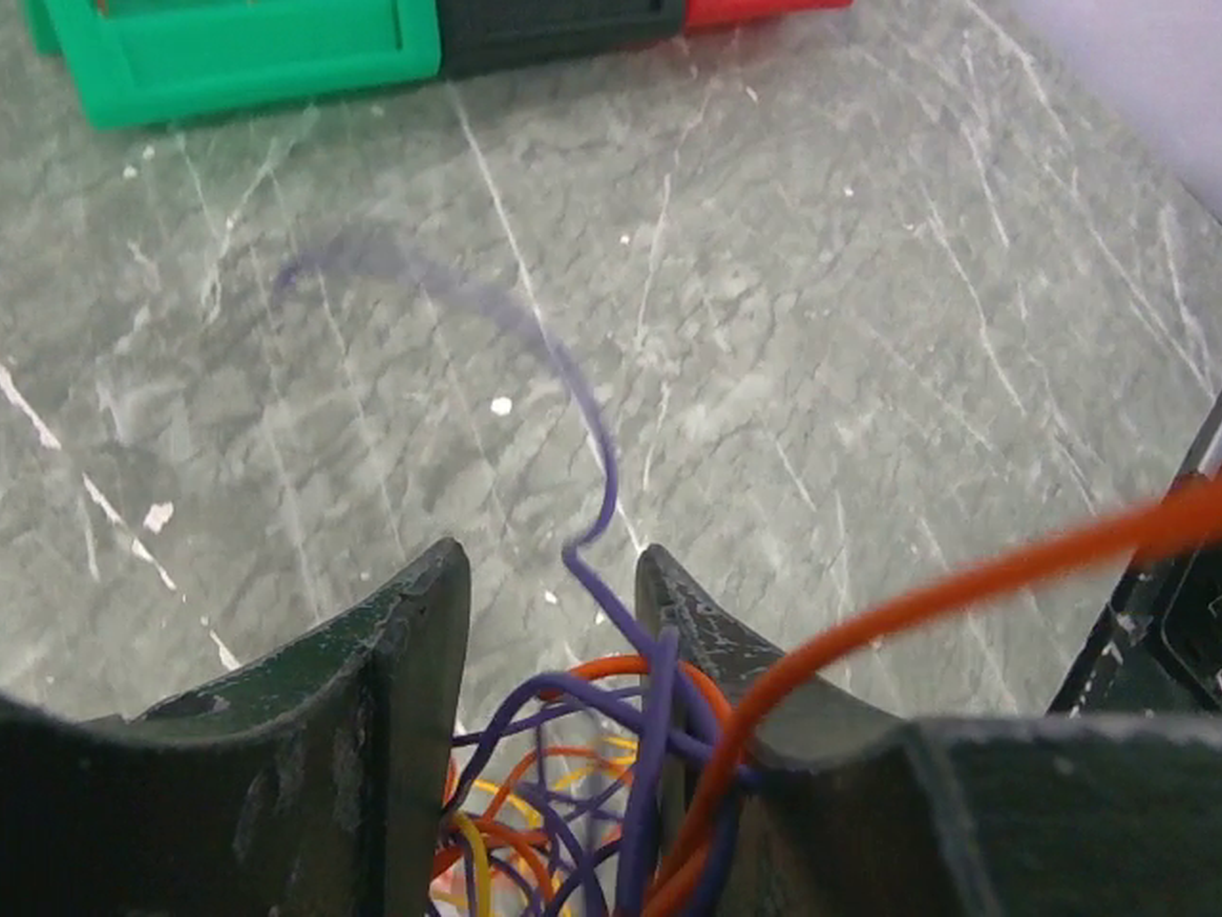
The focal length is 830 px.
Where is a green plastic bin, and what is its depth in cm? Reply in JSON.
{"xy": [172, 58], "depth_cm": 24.8}
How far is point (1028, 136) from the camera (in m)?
0.478
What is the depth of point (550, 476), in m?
0.283
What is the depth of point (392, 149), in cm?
31.3
